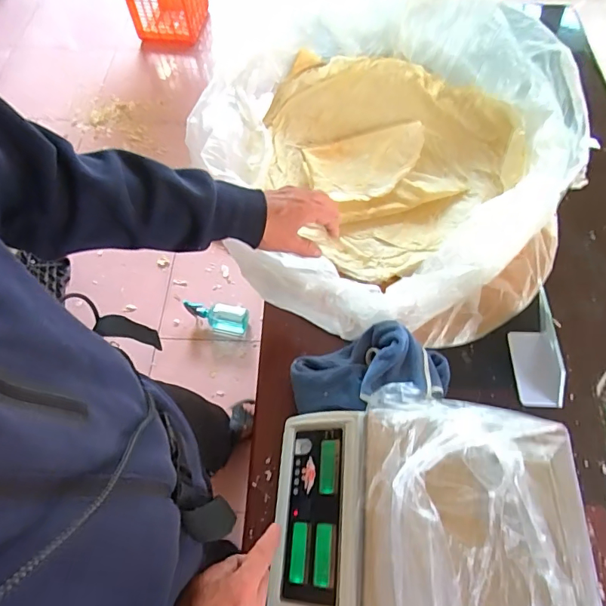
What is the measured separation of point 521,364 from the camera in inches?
26.57

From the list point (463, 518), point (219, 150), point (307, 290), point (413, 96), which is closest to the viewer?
point (463, 518)

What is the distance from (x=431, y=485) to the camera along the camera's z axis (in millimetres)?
493

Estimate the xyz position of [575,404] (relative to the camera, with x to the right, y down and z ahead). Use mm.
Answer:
(380, 141, 635)

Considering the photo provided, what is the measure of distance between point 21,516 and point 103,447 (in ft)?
0.237

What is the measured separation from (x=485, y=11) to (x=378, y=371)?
65.9 centimetres

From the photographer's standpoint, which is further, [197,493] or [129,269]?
[129,269]

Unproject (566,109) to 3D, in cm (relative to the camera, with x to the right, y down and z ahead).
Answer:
(46.1, -33.8, 76.5)

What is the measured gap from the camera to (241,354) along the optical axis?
150.6 cm

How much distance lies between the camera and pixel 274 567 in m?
0.533

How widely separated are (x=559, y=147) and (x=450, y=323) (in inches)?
14.87

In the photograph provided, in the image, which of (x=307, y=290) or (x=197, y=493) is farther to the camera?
(x=307, y=290)

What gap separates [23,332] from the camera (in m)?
0.231

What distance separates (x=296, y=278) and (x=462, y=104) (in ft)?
1.646

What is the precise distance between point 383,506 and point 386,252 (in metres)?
0.399

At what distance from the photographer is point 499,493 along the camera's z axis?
47.1 cm

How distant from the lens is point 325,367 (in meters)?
0.629

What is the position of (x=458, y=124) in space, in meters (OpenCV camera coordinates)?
(0.286, -0.327, 0.811)

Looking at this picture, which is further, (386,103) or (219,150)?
(386,103)

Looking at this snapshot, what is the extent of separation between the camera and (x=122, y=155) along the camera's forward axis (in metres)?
0.433

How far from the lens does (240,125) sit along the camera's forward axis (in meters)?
0.803

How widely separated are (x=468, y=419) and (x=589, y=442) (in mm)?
244

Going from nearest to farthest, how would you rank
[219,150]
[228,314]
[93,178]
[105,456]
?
[105,456], [93,178], [219,150], [228,314]
